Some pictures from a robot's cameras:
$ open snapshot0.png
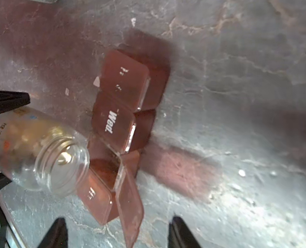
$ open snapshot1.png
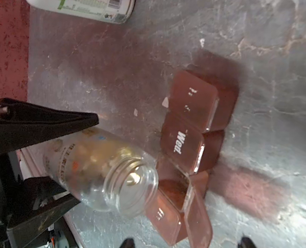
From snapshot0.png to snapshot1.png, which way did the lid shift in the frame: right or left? right
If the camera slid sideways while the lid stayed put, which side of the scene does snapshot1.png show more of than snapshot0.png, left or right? left
